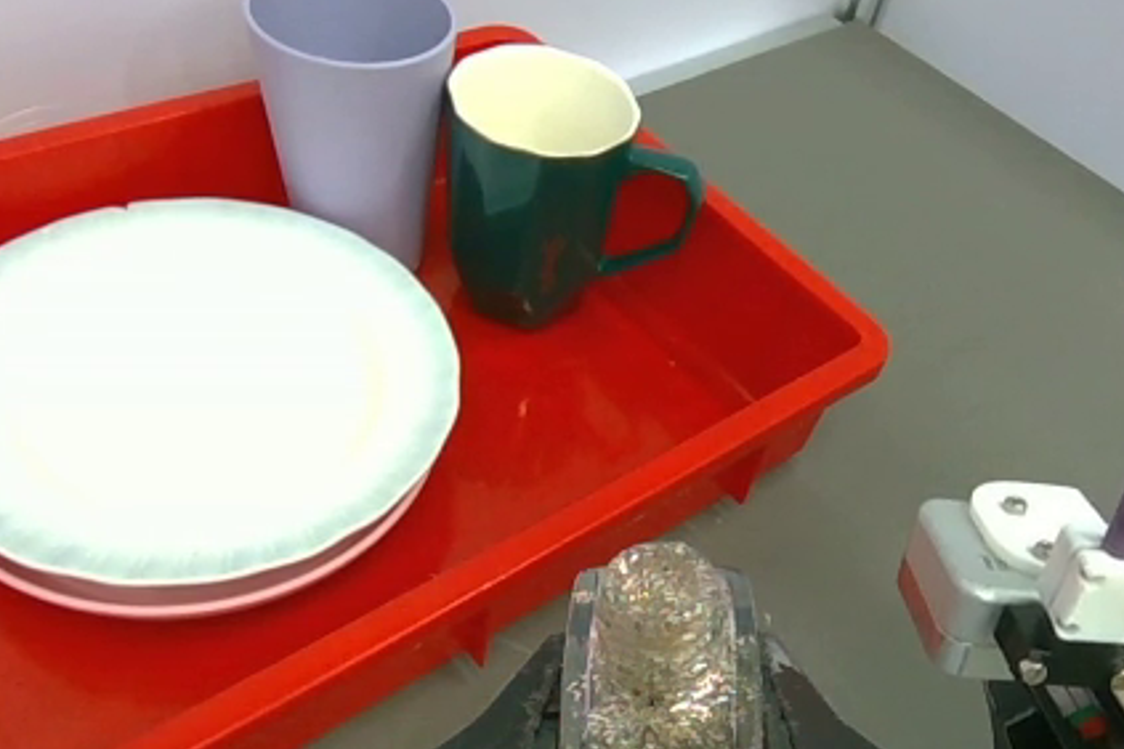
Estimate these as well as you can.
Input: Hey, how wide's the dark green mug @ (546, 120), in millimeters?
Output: Side to side, the width of the dark green mug @ (546, 120) is about 95 mm.
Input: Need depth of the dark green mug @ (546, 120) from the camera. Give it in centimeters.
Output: The camera is separated from the dark green mug @ (546, 120) by 47.1 cm.
